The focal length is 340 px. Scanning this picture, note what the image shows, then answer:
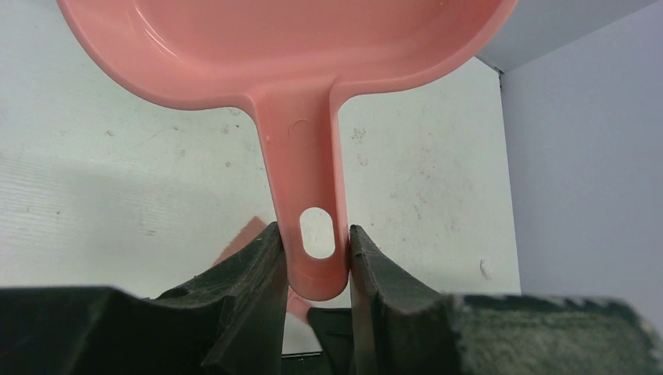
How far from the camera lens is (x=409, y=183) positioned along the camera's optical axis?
651mm

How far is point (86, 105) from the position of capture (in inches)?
14.53

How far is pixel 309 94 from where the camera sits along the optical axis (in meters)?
0.10

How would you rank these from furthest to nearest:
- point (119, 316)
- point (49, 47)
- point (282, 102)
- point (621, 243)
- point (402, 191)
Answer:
1. point (621, 243)
2. point (402, 191)
3. point (49, 47)
4. point (282, 102)
5. point (119, 316)

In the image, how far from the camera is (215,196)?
433 millimetres

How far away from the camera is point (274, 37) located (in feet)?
0.39

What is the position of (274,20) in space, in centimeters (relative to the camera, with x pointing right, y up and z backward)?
(-1.9, 6.0, -11.8)

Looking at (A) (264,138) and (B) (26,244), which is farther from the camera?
(B) (26,244)

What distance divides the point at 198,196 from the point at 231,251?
0.08 m

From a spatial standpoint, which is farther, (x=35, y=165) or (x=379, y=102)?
(x=379, y=102)

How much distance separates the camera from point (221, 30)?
0.394 feet

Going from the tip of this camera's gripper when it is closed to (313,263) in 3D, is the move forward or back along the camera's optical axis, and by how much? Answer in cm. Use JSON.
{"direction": "back", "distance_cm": 2.1}

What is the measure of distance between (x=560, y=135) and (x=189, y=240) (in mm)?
901

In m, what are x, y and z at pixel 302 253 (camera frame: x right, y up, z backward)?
(-0.008, -0.019, -0.105)

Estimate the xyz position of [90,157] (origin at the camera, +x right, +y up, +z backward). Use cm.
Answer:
(-25.9, 3.7, -36.2)

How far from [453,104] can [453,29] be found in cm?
75.0

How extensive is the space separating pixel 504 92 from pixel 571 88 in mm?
181

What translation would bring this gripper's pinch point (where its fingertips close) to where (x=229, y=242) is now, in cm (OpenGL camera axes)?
(-12.3, -4.8, -28.2)

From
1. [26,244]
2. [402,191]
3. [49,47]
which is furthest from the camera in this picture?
[402,191]

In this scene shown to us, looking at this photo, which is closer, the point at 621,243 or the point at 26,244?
the point at 26,244

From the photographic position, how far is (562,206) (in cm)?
81.9

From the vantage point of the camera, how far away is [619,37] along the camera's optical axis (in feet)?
2.58

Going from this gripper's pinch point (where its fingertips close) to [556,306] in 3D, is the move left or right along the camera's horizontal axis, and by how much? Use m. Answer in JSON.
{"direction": "right", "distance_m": 0.028}

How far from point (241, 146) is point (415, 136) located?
0.37 metres

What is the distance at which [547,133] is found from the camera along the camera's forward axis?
88.1 cm

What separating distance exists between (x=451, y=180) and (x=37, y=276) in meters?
0.69

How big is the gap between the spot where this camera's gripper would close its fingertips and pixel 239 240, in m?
0.32
